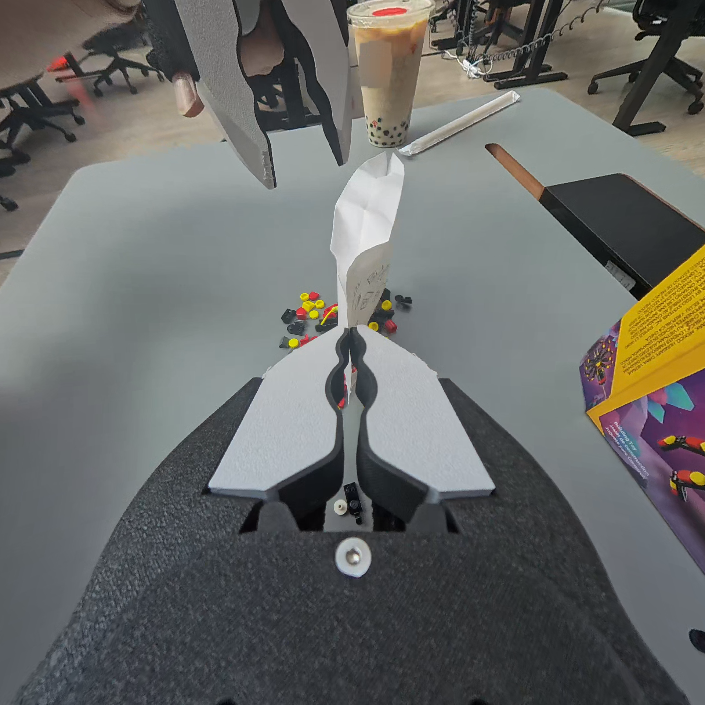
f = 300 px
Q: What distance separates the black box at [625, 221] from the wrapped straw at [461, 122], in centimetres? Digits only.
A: 25.9
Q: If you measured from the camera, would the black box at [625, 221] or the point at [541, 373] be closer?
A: point at [541, 373]
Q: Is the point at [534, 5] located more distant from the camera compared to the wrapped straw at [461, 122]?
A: Yes
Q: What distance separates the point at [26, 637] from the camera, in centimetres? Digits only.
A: 15.3
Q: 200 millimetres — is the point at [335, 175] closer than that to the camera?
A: No
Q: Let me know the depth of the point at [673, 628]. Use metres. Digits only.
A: 0.137
